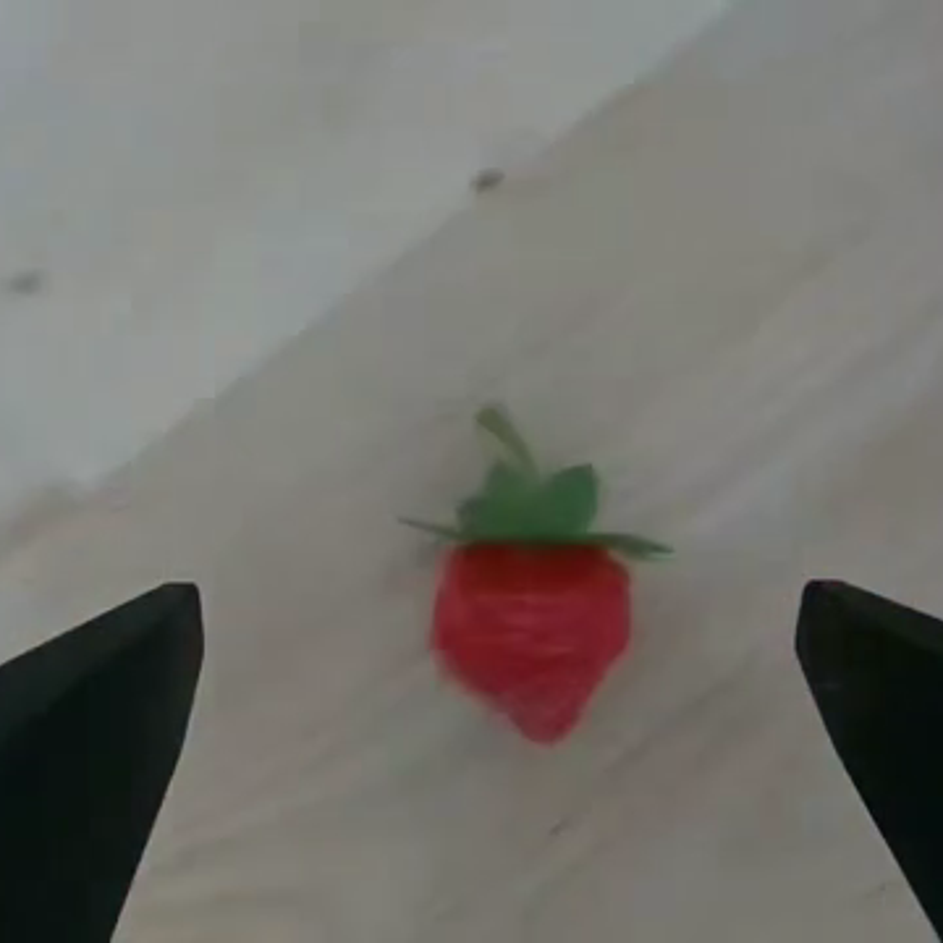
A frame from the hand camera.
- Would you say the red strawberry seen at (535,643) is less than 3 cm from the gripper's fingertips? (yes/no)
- yes
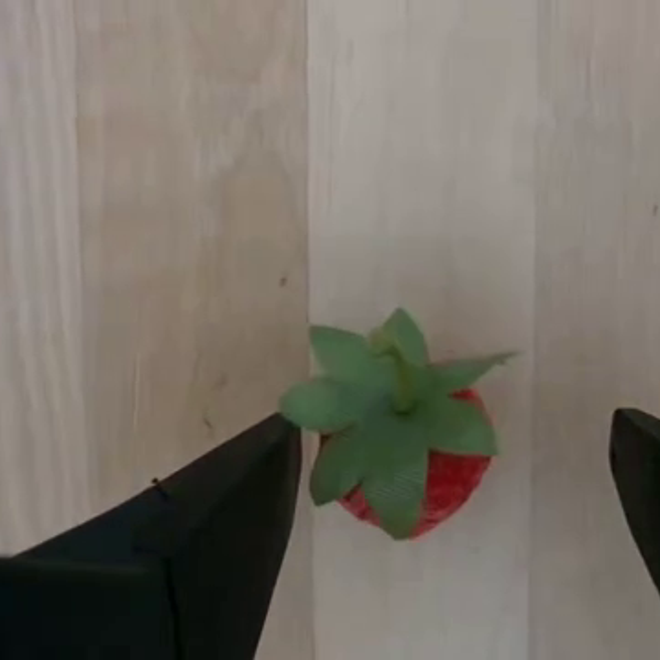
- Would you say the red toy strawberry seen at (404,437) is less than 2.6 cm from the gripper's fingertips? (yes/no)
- yes
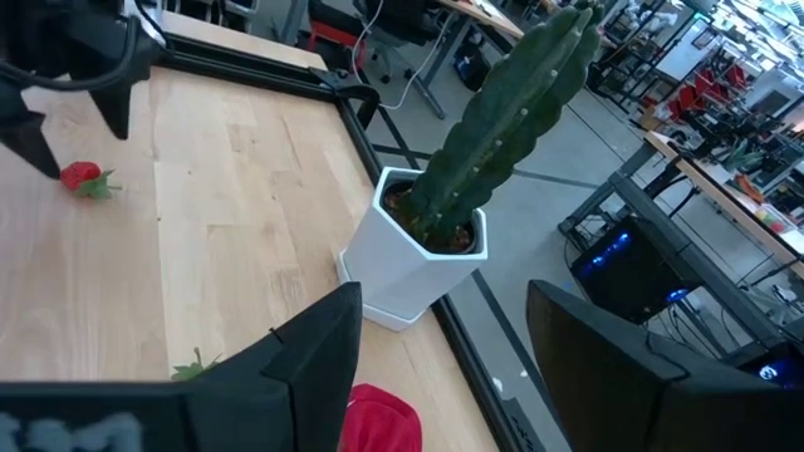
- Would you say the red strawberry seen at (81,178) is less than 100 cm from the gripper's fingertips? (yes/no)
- yes
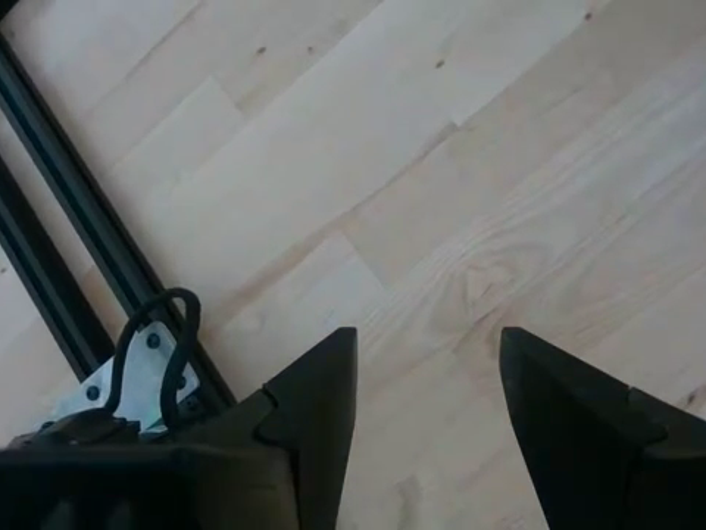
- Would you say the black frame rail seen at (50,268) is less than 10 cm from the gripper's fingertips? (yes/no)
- no
